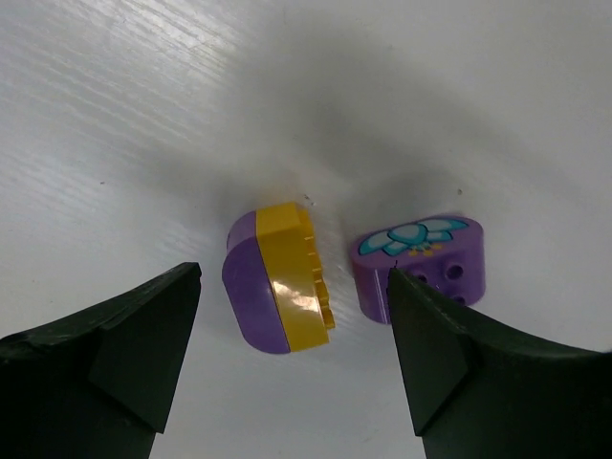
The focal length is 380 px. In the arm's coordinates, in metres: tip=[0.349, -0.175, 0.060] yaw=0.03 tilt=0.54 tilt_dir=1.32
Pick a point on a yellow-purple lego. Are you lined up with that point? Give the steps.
Yellow-purple lego: pixel (277, 283)
Where the gripper would land: (286, 260)
Gap right in the picture: about -0.003 m
Gap up in the picture: about -0.011 m
Picture right, in the arm's axes = (cos(yaw), sin(yaw)) = (cos(0.03), sin(0.03)) = (1.000, 0.030)
Picture up, in the arm's axes = (-sin(yaw), cos(yaw)) = (-0.030, 1.000)
Move = gap right * picture right + gap up * picture up = -0.003 * (1.000, 0.030) + (-0.011) * (-0.030, 1.000) = (-0.003, -0.011) m
Goal = tip + move = (0.349, -0.175) + (-0.003, -0.011) = (0.346, -0.186) m
Distance to move = sqrt((-0.003)^2 + (-0.011)^2) = 0.011 m
Lined up (within 0.02 m)? 0.011 < 0.02, so yes
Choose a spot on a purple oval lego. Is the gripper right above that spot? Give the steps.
Purple oval lego: pixel (421, 265)
Where the gripper would land: (286, 260)
Gap right in the picture: about 0.058 m
Gap up in the picture: about -0.002 m
Picture right, in the arm's axes = (cos(yaw), sin(yaw)) = (cos(0.03), sin(0.03)) = (1.000, 0.030)
Picture up, in the arm's axes = (-sin(yaw), cos(yaw)) = (-0.030, 1.000)
Move = gap right * picture right + gap up * picture up = 0.058 * (1.000, 0.030) + (-0.002) * (-0.030, 1.000) = (0.058, 0.000) m
Goal = tip + move = (0.349, -0.175) + (0.058, 0.000) = (0.407, -0.175) m
Distance to move = sqrt(0.058^2 + 0.000^2) = 0.058 m
Lined up (within 0.02 m)? 0.058 >= 0.02, so no
